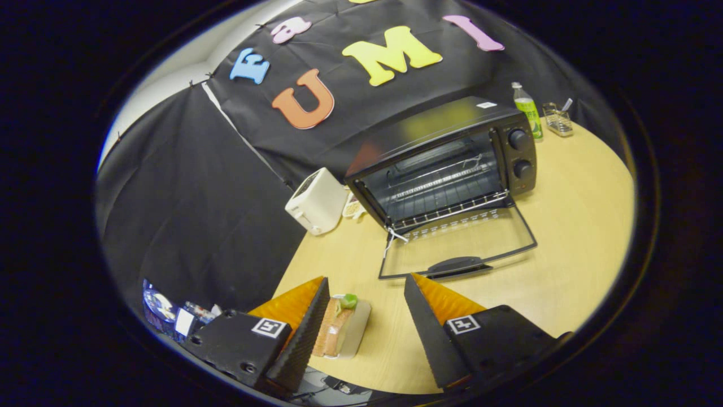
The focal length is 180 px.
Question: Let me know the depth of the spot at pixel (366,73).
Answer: 550mm

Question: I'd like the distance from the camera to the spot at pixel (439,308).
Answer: 84mm

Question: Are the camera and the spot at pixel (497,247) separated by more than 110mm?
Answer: yep

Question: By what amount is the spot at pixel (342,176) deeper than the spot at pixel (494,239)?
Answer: 621mm

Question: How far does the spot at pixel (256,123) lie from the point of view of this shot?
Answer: 772mm

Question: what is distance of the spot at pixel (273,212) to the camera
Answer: 932mm

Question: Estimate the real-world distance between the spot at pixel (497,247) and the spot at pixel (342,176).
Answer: 765mm

